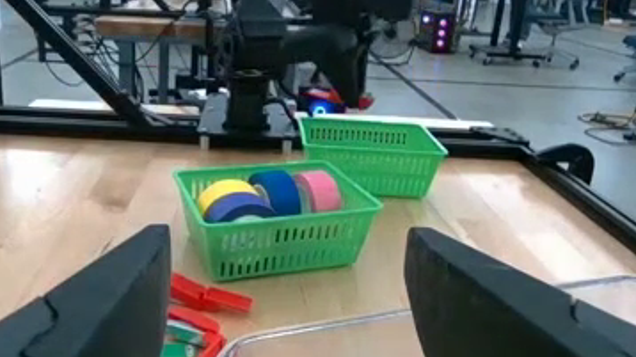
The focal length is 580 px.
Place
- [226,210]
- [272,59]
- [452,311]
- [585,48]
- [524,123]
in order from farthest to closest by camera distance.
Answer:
[585,48] > [524,123] > [272,59] > [226,210] > [452,311]

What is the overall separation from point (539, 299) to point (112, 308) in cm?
5.5

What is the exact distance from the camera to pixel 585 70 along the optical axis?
516.5cm

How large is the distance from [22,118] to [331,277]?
509 millimetres

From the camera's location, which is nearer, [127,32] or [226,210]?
[226,210]

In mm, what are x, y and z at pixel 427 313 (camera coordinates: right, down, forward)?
(18, 22, 100)

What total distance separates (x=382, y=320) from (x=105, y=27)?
5.187 feet

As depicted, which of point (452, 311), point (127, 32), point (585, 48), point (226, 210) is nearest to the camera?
point (452, 311)

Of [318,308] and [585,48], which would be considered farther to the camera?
[585,48]

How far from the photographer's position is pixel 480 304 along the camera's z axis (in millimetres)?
84

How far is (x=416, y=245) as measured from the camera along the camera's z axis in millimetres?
105

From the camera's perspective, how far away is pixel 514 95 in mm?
4147

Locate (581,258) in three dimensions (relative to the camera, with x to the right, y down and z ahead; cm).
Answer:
(23.4, 7.1, 55.5)

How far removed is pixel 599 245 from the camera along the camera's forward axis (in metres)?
0.58

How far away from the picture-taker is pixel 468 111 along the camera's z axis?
3619 millimetres

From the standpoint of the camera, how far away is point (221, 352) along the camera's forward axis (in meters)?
0.37

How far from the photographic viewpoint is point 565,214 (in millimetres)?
645

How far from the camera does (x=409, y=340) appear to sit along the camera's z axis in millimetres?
411

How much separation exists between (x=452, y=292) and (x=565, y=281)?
1.509 feet

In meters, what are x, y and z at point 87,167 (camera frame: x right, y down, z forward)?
(-0.266, -0.012, 0.636)

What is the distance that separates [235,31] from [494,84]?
156.96 inches

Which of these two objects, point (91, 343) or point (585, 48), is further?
point (585, 48)

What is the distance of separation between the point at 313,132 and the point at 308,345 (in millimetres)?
349
